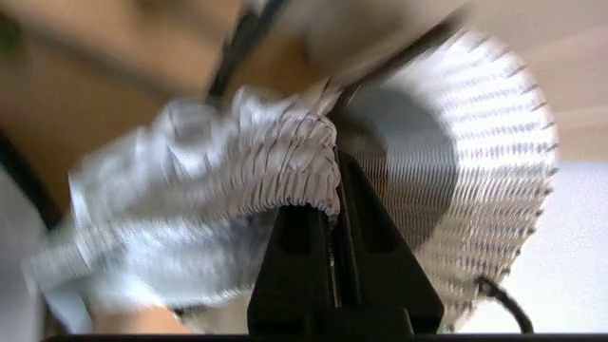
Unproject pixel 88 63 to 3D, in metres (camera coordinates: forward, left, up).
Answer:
(0.550, 0.390, 0.198)

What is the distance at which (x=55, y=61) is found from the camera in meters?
0.530

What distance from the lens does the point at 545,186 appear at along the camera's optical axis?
0.470 m

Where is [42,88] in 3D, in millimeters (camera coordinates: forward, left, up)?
(527, 456, 146)

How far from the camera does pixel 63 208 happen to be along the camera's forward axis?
55.8cm

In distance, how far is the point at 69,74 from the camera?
540 mm

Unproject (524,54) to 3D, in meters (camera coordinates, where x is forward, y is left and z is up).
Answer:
(0.476, -0.347, 0.184)

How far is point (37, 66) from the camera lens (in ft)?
1.709

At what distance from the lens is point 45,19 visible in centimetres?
51.9

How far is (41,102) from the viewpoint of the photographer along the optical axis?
529 millimetres

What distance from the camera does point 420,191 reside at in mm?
628

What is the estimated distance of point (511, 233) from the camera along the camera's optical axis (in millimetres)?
463
